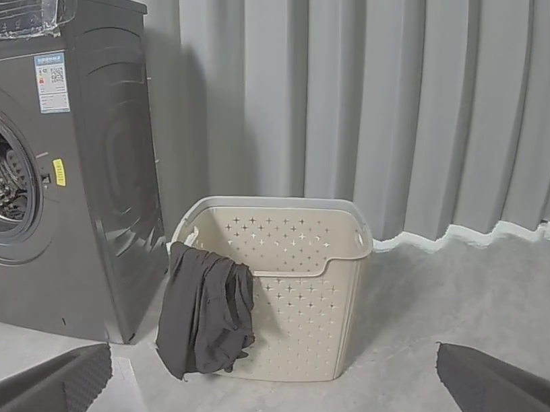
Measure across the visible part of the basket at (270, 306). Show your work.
Physical span ≈ 42.0 cm
Edges: (269, 380), (273, 198)
Span in pixels = sqrt((273 - 269)^2 + (380 - 198)^2) = 182 px
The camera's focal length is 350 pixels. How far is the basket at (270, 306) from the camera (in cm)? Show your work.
Distance = focal length * physical span / span in pixels = 350 * 42.0 / 182 = 80.8 cm
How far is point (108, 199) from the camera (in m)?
0.74
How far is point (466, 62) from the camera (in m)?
1.04
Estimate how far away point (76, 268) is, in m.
0.72
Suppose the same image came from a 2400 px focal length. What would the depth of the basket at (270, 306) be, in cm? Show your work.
Distance = focal length * physical span / span in pixels = 2400 * 42.0 / 182 = 553.8 cm
